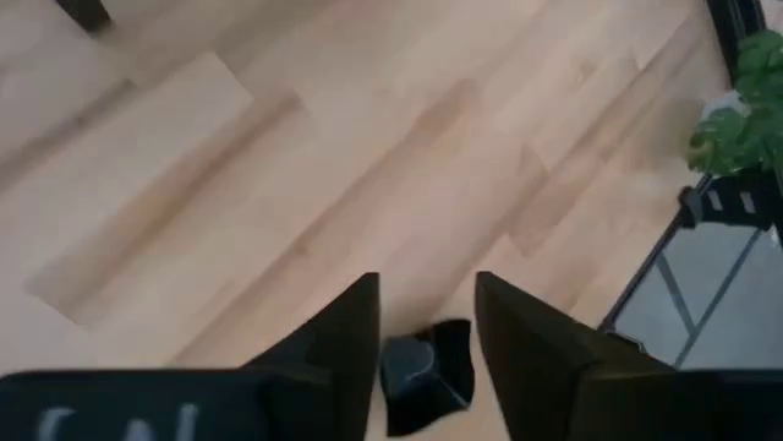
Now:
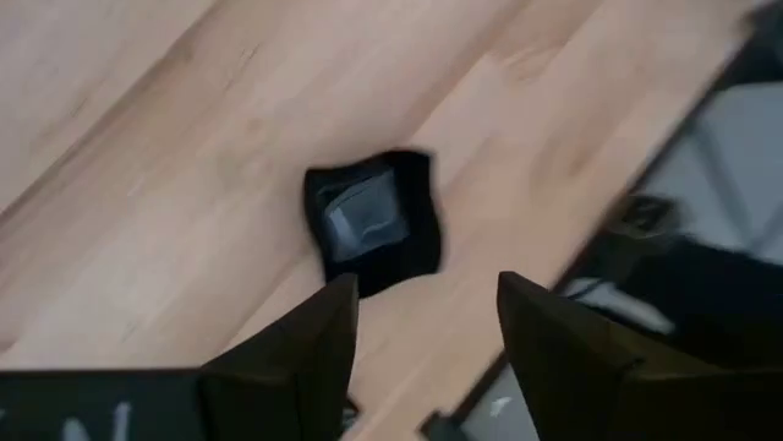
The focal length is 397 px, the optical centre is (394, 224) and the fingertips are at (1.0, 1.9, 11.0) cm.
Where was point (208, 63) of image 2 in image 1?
[318, 254]
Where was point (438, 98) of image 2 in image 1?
[472, 265]
